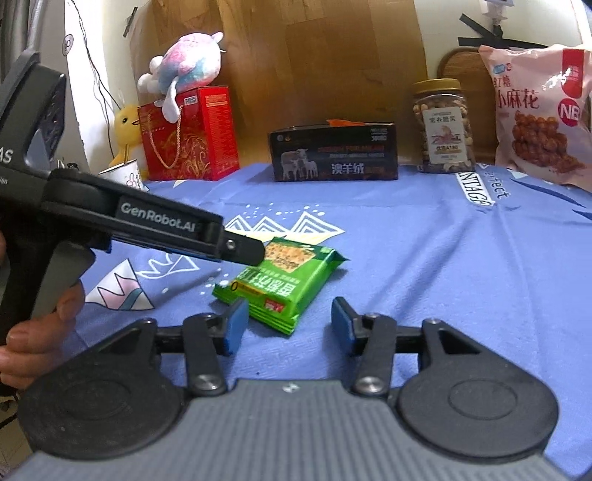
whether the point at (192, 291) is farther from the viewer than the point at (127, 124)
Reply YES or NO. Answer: NO
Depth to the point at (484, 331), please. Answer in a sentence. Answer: The point at (484, 331) lies at roughly 12.5 centimeters from the camera.
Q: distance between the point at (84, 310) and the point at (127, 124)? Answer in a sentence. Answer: Going straight from the point at (84, 310) to the point at (127, 124) covers 54.7 centimeters.
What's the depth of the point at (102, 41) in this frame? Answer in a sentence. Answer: The point at (102, 41) has a depth from the camera of 59.0 centimeters.
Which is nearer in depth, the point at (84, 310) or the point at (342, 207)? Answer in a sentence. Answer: Checking the point at (84, 310) against the point at (342, 207), the one with less depth is the point at (84, 310).
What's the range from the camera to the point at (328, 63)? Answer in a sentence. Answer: In this image, the depth of the point at (328, 63) is roughly 45.9 centimeters.
